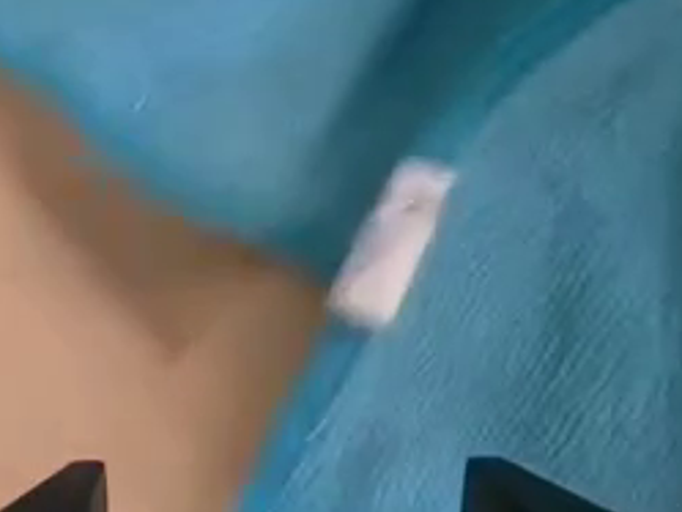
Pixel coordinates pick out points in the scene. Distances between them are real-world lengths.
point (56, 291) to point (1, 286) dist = 9 millimetres
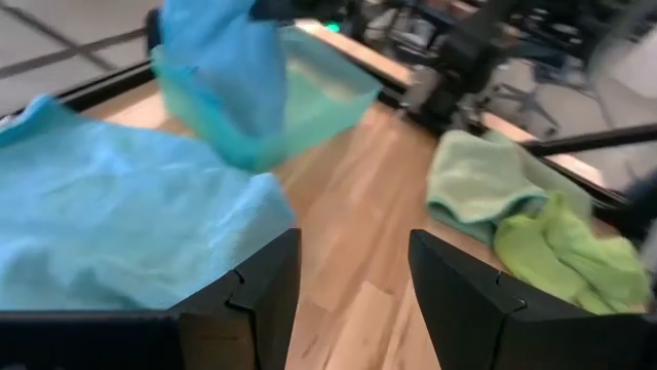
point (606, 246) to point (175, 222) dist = 517 millimetres
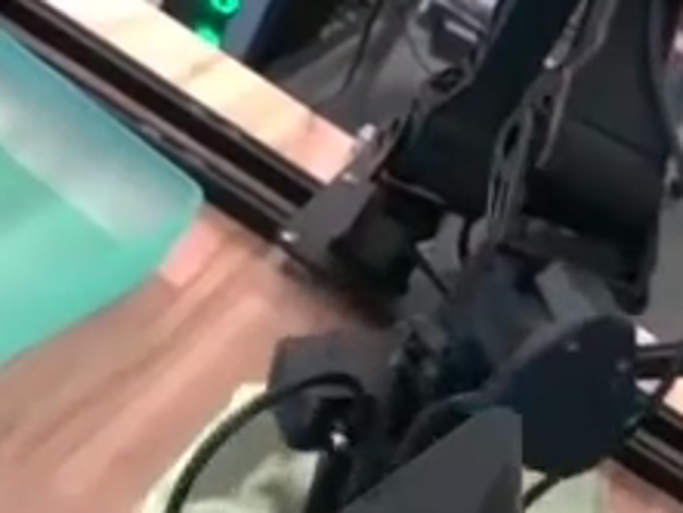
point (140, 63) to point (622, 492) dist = 487 millimetres
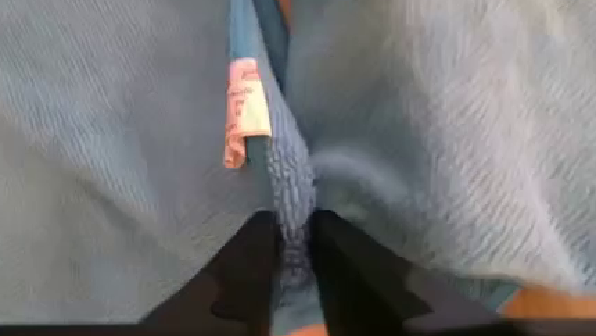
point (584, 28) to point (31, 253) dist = 181 millimetres
